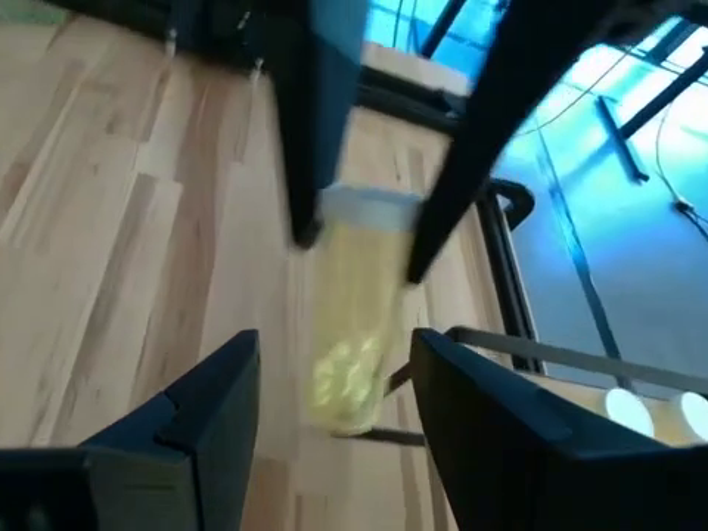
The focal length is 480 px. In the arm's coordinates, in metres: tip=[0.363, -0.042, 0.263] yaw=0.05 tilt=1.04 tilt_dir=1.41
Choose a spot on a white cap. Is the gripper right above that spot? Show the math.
White cap: pixel (624, 410)
Spot straight below the gripper: (175, 523)
Offset right in the picture ~ 0.175 m
Offset up in the picture ~ 0.027 m
Picture right, in the arm's axes = (cos(yaw), sin(yaw)) = (cos(0.05), sin(0.05)) = (0.999, 0.050)
Picture up, in the arm's axes = (-sin(yaw), cos(yaw)) = (-0.050, 0.999)
Move = offset right * picture right + offset up * picture up = 0.175 * (0.999, 0.050) + 0.027 * (-0.050, 0.999) = (0.173, 0.036) m
Goal = tip + move = (0.363, -0.042) + (0.173, 0.036) = (0.536, -0.006) m
Length of the move = sqrt(0.173**2 + 0.036**2) = 0.177 m
Lined up (within 0.02 m)? 0.177 >= 0.02, so no
